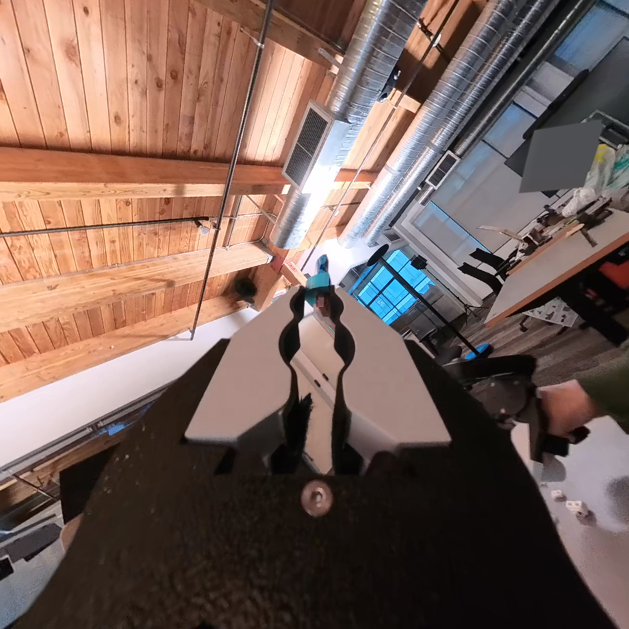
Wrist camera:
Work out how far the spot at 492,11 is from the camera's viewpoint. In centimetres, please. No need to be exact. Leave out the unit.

308

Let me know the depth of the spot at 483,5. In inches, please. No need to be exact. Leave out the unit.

135

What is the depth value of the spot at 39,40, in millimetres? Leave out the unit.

1485

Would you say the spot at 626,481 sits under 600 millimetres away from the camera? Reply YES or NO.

YES

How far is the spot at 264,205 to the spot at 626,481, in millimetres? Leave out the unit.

4021

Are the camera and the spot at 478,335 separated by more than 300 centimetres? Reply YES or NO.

YES

